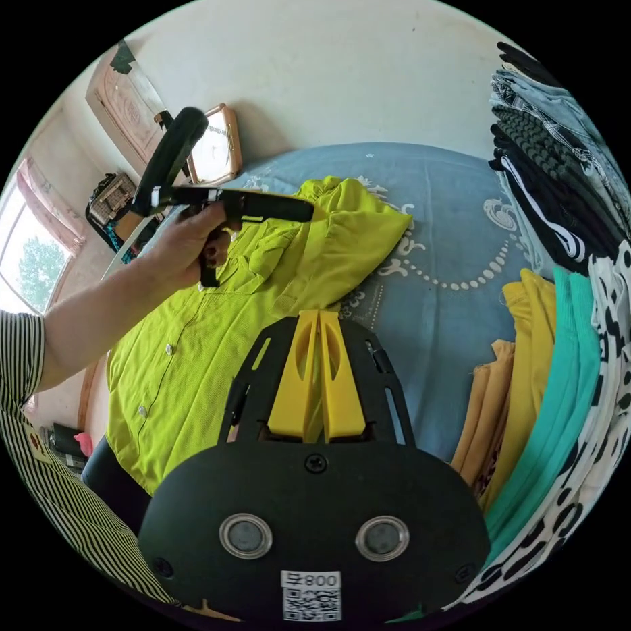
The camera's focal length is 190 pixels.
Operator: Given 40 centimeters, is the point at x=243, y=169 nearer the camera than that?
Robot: No.
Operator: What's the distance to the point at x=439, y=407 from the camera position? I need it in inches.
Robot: Depth: 5.9 inches.
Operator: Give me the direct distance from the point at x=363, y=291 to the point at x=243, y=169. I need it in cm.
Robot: They're about 83.5 centimeters apart.
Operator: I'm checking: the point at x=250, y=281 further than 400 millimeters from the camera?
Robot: No.
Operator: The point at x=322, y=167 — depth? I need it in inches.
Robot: The point at x=322, y=167 sits about 17.4 inches away.
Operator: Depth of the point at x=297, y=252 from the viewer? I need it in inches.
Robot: The point at x=297, y=252 sits about 11.3 inches away.
